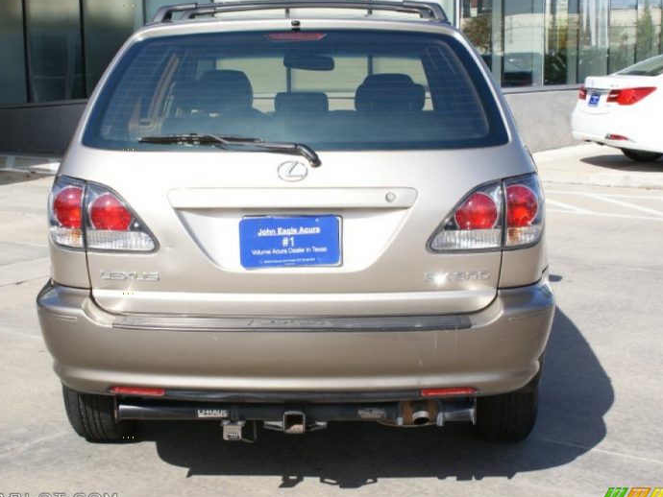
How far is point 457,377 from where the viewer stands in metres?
3.80

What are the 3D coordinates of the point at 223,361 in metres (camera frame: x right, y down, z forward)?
(-0.36, 0.37, 3.71)

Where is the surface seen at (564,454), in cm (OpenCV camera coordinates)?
(93, 83, 451)

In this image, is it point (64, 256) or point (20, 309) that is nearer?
point (64, 256)

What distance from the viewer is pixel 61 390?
530 centimetres

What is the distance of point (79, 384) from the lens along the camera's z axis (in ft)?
12.8

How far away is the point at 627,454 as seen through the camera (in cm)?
451

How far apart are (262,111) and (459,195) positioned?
760 millimetres

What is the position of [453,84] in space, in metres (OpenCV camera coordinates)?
(0.45, -0.60, 4.11)

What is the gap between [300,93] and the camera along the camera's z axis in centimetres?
402

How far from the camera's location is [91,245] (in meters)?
3.84

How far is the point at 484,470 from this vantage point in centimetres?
433

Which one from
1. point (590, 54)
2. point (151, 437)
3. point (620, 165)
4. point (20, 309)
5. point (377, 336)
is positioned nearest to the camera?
point (377, 336)

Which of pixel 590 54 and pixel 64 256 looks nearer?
pixel 64 256

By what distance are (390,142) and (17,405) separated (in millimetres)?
2305

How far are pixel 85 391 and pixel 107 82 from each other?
3.71ft

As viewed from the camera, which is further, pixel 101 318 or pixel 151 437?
pixel 151 437

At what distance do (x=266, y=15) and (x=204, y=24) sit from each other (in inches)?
12.0

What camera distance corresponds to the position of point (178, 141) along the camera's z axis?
3.85 meters

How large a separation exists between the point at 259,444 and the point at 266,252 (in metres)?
1.21

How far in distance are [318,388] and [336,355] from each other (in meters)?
0.14

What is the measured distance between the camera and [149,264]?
377 cm

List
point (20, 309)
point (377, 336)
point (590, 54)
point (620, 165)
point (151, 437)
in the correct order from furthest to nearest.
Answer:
point (590, 54) → point (620, 165) → point (20, 309) → point (151, 437) → point (377, 336)
